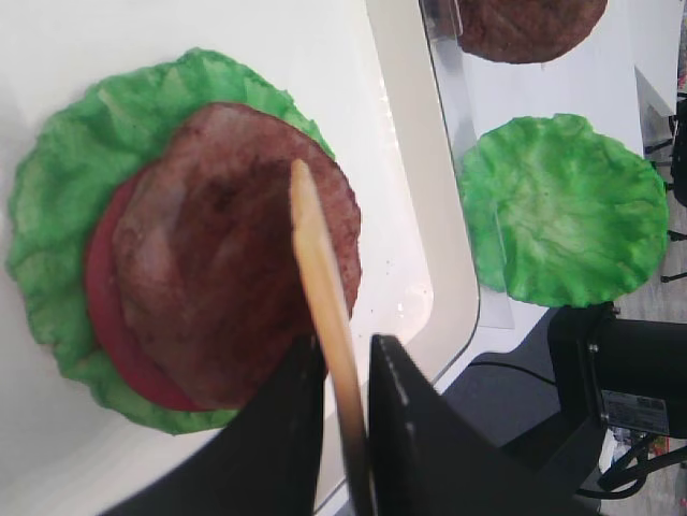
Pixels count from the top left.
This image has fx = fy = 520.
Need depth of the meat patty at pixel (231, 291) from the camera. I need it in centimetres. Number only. 14.5
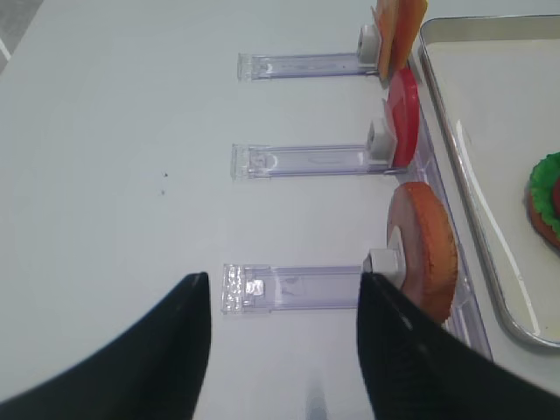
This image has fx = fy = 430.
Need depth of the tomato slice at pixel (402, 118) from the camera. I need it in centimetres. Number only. 34.2
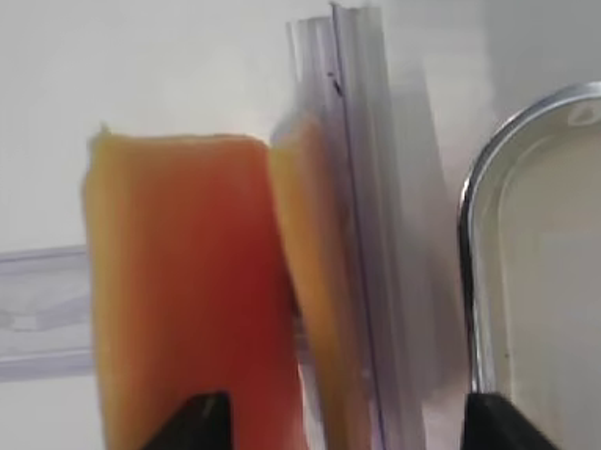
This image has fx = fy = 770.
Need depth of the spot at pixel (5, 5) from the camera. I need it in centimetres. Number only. 20.0
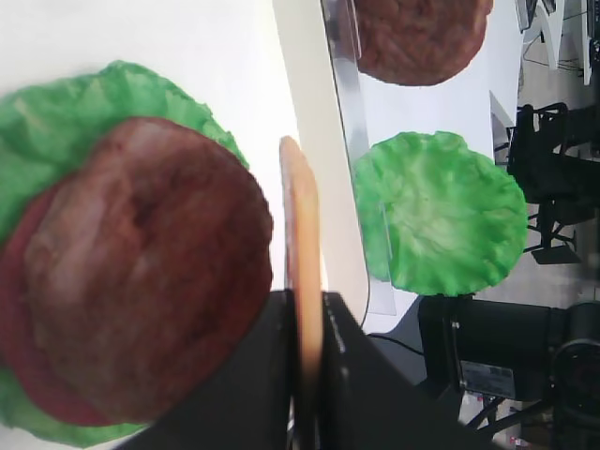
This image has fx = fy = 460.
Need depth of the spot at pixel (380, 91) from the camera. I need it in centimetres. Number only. 35.2
